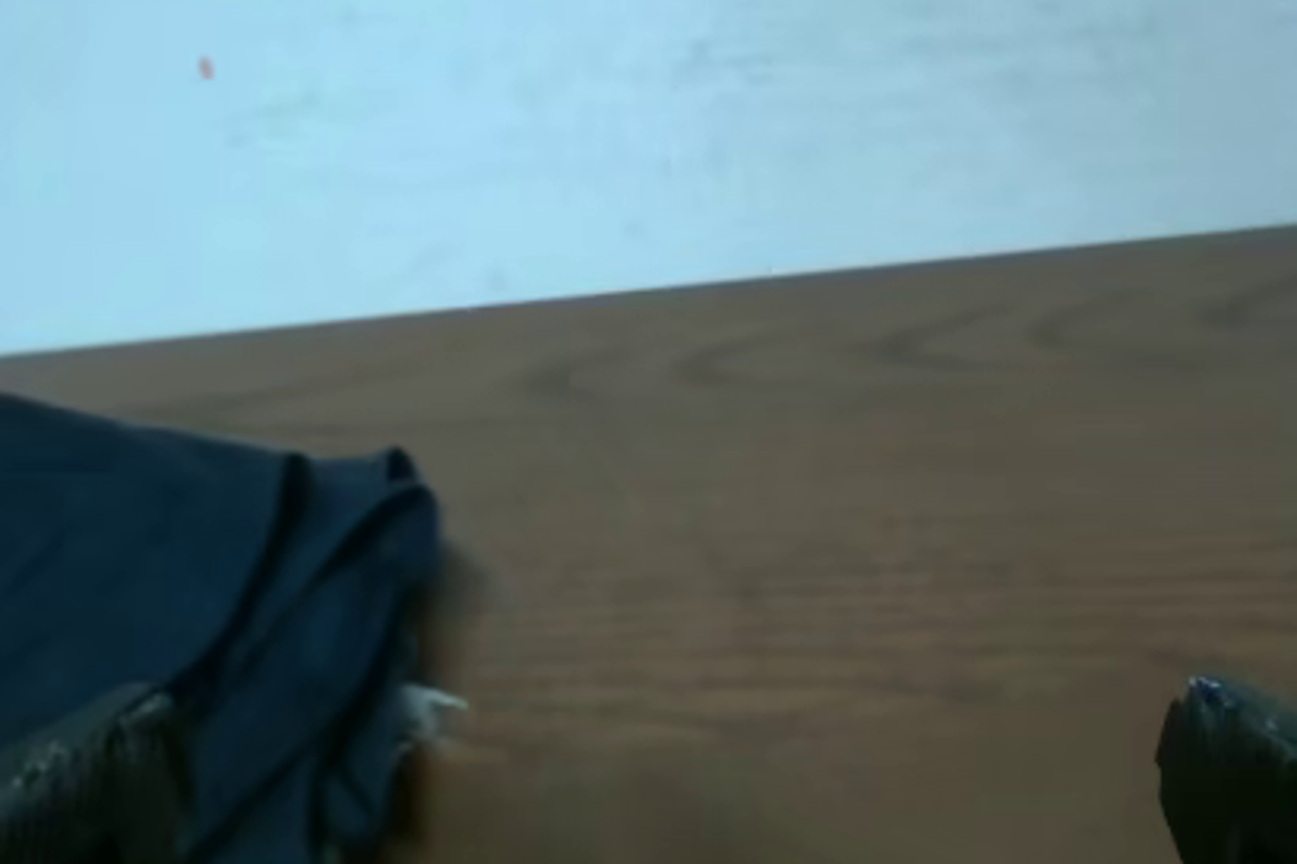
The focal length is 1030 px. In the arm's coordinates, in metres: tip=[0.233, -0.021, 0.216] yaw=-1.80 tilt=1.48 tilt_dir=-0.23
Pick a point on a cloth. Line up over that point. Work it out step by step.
Cloth: at (42, 555)
Spot straight below the gripper: below the image
Offset right in the image ≈ -0.220 m
Offset up in the image ≈ 0.198 m
Image right, in the arm's axes = (cos(yaw), sin(yaw)) = (cos(-1.80), sin(-1.80)) = (-0.227, -0.974)
Image up, in the arm's axes = (-sin(yaw), cos(yaw)) = (0.974, -0.227)
Move = offset right × image right + offset up × image up = -0.220 × (-0.227, -0.974) + 0.198 × (0.974, -0.227) = (0.243, 0.169) m
New position = tip + move = (0.233, -0.021) + (0.243, 0.169) = (0.476, 0.148) m
Length of the move = √(0.243² + 0.169²) = 0.296 m
Already lined up (within 0.02 m)? 0.296 ≥ 0.02, so no
